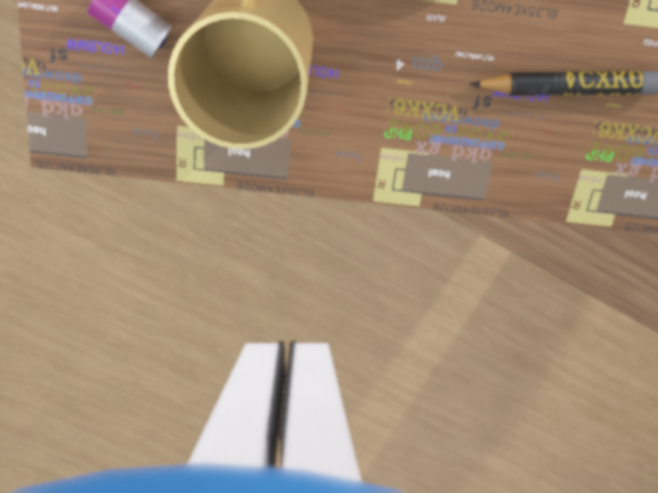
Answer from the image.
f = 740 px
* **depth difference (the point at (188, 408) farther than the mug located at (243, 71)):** 93.5 cm
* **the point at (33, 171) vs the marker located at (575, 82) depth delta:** 71.4 cm
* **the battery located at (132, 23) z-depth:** 48.7 cm
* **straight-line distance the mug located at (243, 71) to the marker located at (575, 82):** 23.1 cm
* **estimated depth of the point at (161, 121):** 54.5 cm
